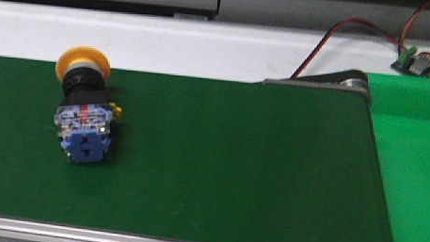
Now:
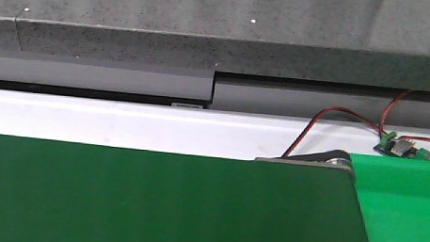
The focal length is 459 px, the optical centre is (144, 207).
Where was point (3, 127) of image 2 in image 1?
out of view
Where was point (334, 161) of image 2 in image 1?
[349, 82]
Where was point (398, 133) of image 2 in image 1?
[419, 48]
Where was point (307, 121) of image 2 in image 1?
[321, 34]
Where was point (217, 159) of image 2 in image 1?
[223, 83]
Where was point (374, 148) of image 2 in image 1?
[392, 66]
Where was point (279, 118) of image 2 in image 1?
[292, 31]
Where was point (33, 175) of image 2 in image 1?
[24, 102]
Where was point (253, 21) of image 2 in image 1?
out of view
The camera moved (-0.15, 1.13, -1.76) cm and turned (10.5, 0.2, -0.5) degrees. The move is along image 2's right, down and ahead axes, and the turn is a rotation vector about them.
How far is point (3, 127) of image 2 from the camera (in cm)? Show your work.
Same point in image 1: out of view, so can't triangulate
Estimated depth ≈ 52.3 cm
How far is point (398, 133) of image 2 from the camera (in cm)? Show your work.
Same point in image 1: (419, 48)
Lens distortion: small
With the camera's turn undone = (419, 48) rotated by (-10.5, -0.2, 0.5) degrees = (406, 140)
Parallax in x = 406 − 398 = 8 px, too small to triangulate
Estimated depth ≈ 49.1 cm
